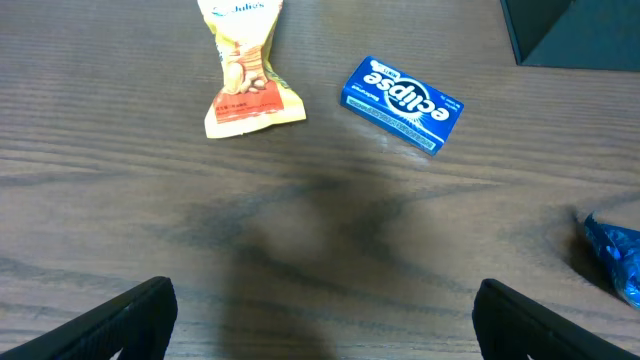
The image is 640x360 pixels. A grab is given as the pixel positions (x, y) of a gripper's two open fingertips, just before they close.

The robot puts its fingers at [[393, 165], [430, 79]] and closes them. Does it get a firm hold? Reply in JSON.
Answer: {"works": true}

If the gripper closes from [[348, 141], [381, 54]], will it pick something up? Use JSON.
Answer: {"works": true}

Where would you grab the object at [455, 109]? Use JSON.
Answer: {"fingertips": [[363, 146], [412, 70]]}

